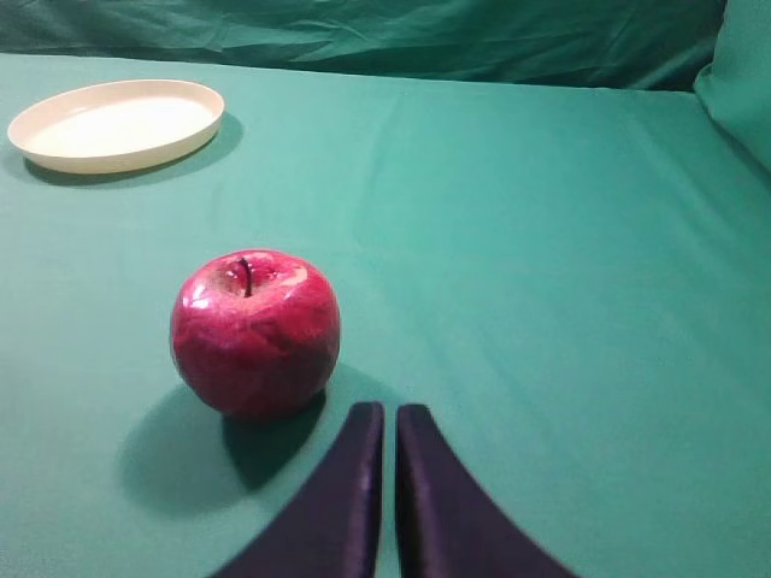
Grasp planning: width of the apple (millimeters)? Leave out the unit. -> 75
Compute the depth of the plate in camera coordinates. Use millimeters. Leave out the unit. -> 576
